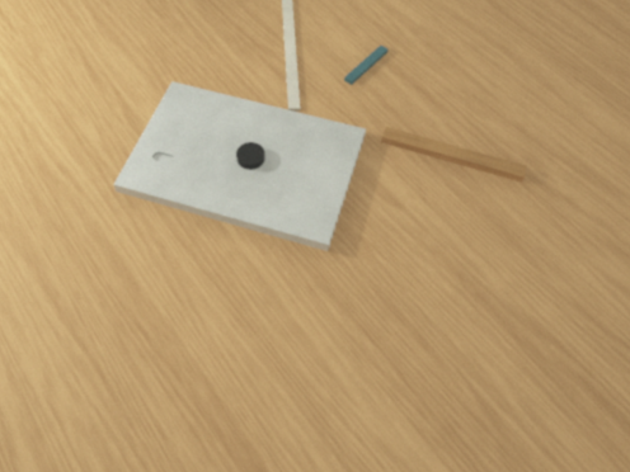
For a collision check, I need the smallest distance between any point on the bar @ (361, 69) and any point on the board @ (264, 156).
0.061 meters
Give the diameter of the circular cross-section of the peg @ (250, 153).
0.026 meters
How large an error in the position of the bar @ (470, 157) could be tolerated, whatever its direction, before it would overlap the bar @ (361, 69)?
0.068 meters
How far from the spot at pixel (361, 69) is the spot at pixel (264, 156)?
0.156 meters
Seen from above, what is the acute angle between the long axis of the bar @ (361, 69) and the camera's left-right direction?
51 degrees
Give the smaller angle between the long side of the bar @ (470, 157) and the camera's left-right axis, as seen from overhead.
19 degrees
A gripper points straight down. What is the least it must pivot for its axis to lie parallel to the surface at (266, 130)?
90 degrees
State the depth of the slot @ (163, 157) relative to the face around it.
0.003 meters
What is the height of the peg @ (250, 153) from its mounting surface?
0.008 meters
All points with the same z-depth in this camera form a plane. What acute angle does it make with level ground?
31 degrees
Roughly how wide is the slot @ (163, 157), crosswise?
0.011 meters
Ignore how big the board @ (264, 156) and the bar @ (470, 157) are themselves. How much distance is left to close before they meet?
0.016 meters
